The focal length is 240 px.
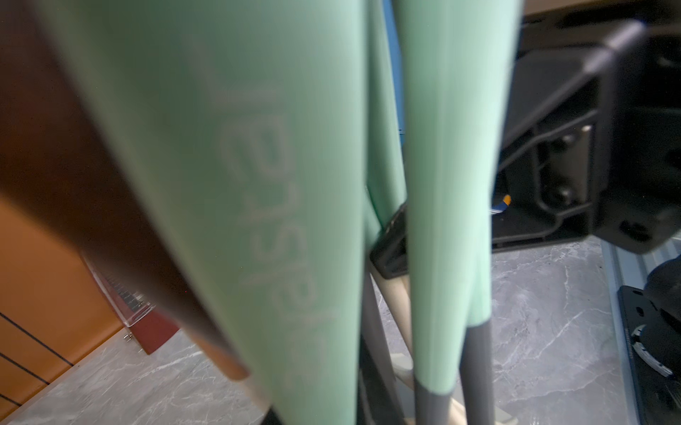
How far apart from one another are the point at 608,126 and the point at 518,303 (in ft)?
1.369

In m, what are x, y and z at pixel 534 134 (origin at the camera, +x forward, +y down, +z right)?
(0.068, -0.020, 0.057)

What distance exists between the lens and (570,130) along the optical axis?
65 mm

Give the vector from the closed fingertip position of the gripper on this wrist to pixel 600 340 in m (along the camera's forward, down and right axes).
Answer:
(0.225, 0.117, 0.361)

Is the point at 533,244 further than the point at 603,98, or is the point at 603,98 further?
the point at 533,244

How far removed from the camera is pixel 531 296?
0.385 metres

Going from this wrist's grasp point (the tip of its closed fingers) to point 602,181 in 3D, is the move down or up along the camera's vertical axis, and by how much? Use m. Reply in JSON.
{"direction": "up", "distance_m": 0.059}

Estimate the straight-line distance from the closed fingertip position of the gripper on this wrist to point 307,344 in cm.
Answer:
4.7

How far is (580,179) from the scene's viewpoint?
0.073m

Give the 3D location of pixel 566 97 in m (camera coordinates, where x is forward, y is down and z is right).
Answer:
(0.062, -0.027, 0.061)

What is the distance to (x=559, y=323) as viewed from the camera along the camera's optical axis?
34.7 centimetres

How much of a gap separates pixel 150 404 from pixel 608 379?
622 millimetres

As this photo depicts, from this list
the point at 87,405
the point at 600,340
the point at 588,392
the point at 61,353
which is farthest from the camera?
the point at 61,353

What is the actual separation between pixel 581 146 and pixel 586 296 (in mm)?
466

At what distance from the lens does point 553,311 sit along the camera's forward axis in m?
0.360

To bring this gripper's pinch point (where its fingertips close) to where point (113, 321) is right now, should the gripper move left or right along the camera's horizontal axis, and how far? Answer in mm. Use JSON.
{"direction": "left", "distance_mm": 460}

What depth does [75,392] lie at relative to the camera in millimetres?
394

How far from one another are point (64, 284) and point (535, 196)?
66.7 centimetres

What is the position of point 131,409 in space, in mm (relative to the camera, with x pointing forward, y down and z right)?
(357, 284, -305)

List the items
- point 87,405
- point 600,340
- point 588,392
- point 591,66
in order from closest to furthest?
point 591,66 < point 588,392 < point 600,340 < point 87,405

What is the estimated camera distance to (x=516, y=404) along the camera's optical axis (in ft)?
0.934

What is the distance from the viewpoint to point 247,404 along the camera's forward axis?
0.336 meters

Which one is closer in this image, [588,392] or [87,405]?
[588,392]

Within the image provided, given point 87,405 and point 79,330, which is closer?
point 87,405

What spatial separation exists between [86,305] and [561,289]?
854 mm

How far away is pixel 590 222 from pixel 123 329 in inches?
27.18

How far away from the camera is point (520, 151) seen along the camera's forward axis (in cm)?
7.0
